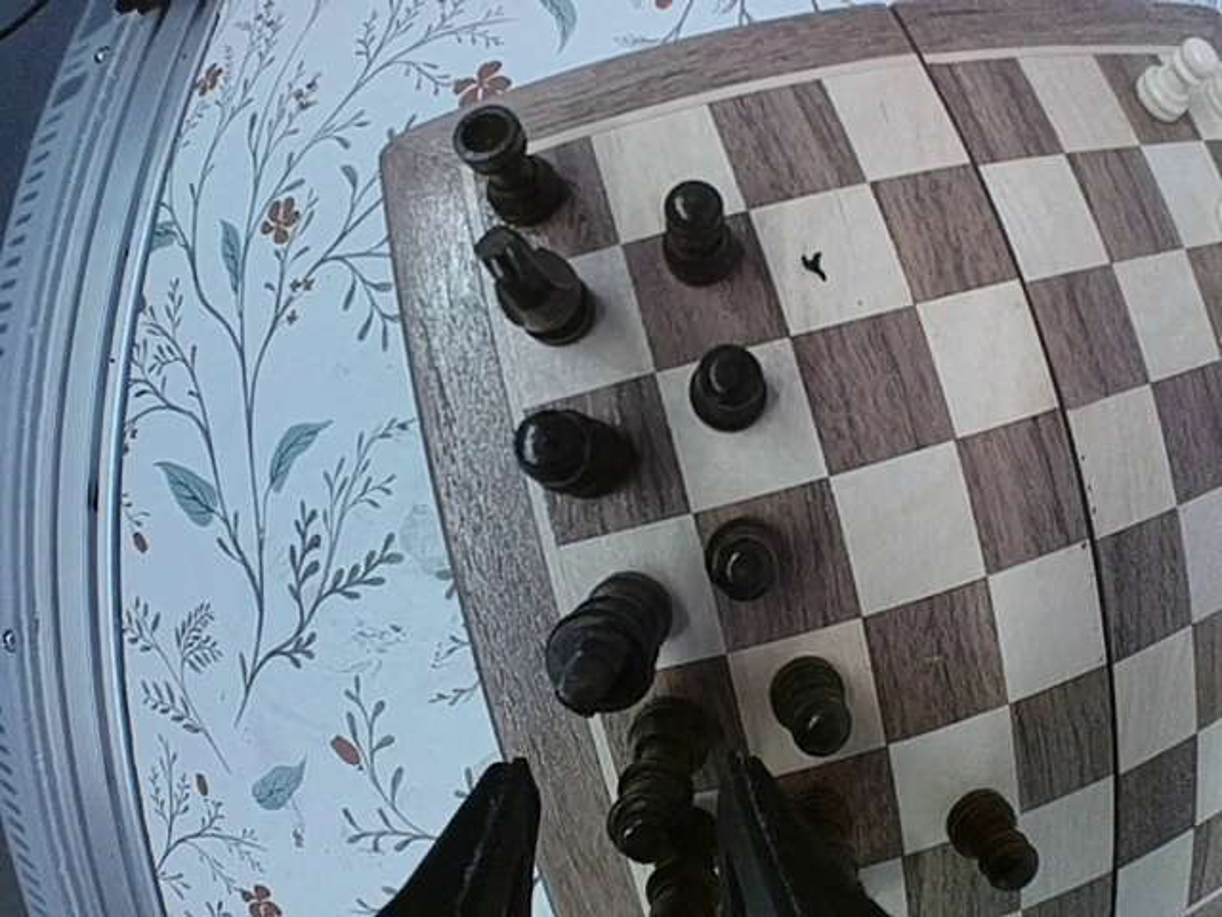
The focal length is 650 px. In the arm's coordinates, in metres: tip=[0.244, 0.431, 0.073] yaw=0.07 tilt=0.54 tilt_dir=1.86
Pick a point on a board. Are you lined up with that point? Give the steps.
Board: at (982, 467)
Going straight down, the gripper lands at: (622, 787)
Error right in the picture ≈ 0.075 m
Error up in the picture ≈ 0.051 m
Picture right, in the arm's axes = (cos(yaw), sin(yaw)) = (cos(0.07), sin(0.07)) = (0.998, 0.070)
Picture up, in the arm's axes = (-sin(yaw), cos(yaw)) = (-0.070, 0.998)
Move = error right × picture right + error up × picture up = 0.075 × (0.998, 0.070) + 0.051 × (-0.070, 0.998) = (0.071, 0.056) m
Target = tip + move = (0.244, 0.431) + (0.071, 0.056) = (0.315, 0.487) m
Length of the move = √(0.071² + 0.056²) = 0.090 m
Lined up (within 0.02 m)? 0.090 ≥ 0.02, so no
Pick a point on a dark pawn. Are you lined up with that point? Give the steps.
Dark pawn: at (982, 822)
Going straight down, the gripper lands at: (622, 787)
Error right in the picture ≈ 0.074 m
Error up in the picture ≈ -0.027 m
Picture right, in the arm's axes = (cos(yaw), sin(yaw)) = (cos(0.07), sin(0.07)) = (0.998, 0.070)
Picture up, in the arm's axes = (-sin(yaw), cos(yaw)) = (-0.070, 0.998)
Move = error right × picture right + error up × picture up = 0.074 × (0.998, 0.070) + (-0.027) × (-0.070, 0.998) = (0.076, -0.022) m
Target = tip + move = (0.244, 0.431) + (0.076, -0.022) = (0.320, 0.409) m
Length of the move = √(0.076² + (-0.022)²) = 0.079 m
Lined up (within 0.02 m)? 0.079 ≥ 0.02, so no
